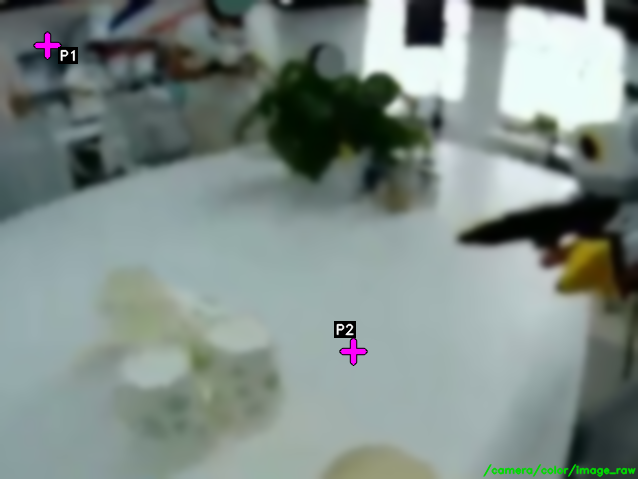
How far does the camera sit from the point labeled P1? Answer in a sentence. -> As far as I can tell, the point labeled P1 is 360.0 centimeters from the camera.
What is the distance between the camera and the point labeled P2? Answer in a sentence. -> The point labeled P2 appears at a camera distance of 40.9 centimeters.
